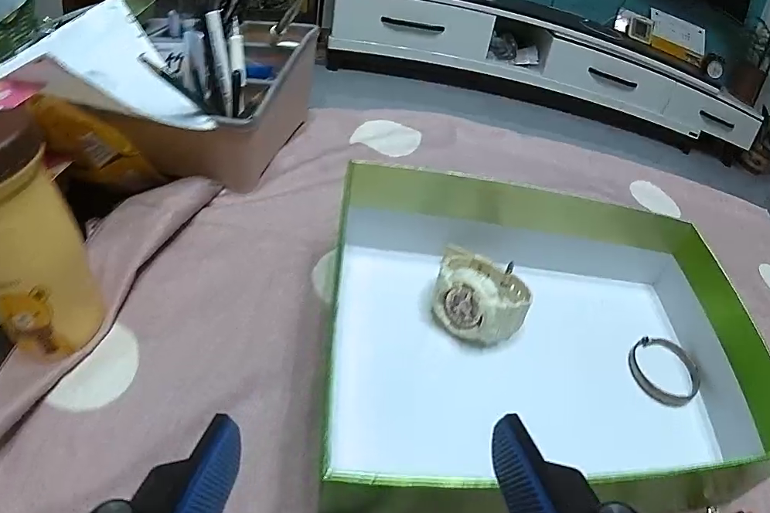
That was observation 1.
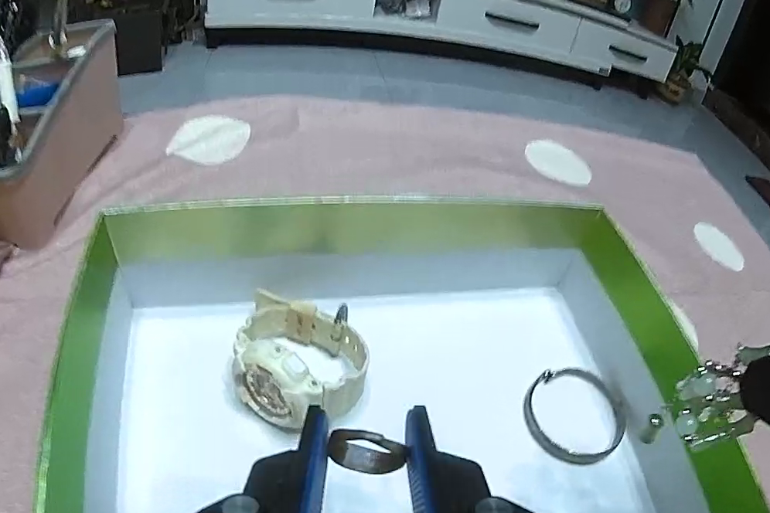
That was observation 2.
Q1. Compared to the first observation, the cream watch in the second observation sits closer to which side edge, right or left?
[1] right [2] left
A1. 2

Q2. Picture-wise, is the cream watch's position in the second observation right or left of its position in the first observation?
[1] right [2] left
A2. 2

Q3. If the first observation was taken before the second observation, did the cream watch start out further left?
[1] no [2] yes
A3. 1

